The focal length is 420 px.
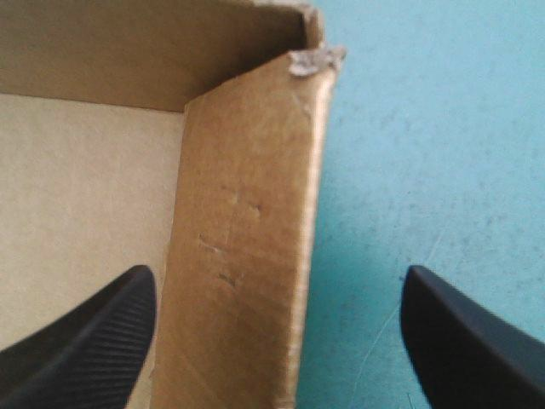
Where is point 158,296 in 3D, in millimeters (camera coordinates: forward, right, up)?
(205, -55, -54)

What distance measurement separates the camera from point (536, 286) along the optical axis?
192mm

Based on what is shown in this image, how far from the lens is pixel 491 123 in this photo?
199mm

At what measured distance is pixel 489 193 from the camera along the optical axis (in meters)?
0.197

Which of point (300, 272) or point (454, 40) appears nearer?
point (300, 272)

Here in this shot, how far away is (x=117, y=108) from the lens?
21.5 cm

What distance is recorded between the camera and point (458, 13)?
0.669 ft

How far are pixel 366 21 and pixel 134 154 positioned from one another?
13.3 centimetres

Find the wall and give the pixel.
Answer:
[247,239]

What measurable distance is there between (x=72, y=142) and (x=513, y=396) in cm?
21.1

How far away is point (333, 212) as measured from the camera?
0.666 ft

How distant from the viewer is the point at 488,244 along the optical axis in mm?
195

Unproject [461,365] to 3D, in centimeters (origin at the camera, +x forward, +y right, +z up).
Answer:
(8.7, 3.9, -3.7)

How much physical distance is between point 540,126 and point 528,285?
0.240 feet

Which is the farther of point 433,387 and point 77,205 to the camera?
point 77,205

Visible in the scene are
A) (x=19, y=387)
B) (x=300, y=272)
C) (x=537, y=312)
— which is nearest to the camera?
(x=19, y=387)

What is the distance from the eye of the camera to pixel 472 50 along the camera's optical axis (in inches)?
7.96

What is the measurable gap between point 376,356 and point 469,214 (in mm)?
79
